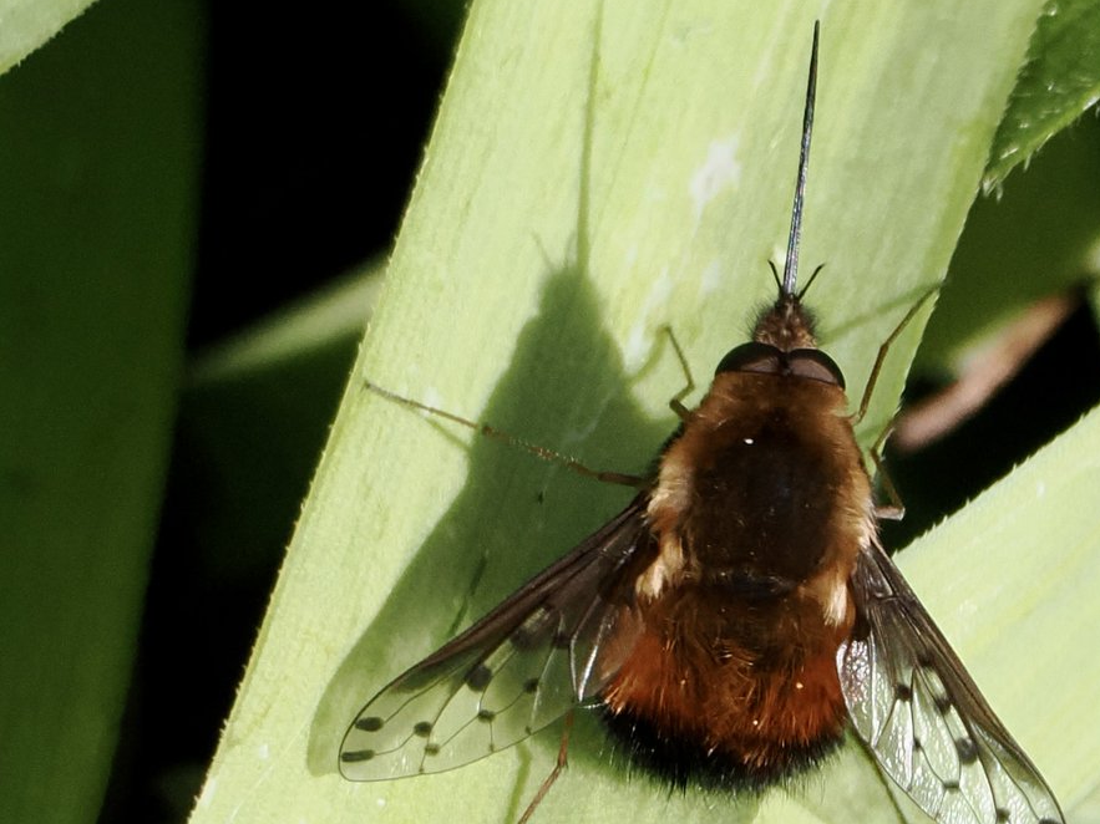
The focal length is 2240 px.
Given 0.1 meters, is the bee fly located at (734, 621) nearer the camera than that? yes
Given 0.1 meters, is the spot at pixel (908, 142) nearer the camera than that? yes
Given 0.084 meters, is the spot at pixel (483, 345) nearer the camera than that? yes
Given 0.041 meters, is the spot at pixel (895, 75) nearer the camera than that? no
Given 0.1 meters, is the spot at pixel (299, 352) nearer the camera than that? yes
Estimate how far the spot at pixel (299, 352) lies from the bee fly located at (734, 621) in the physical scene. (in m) about 0.017 meters
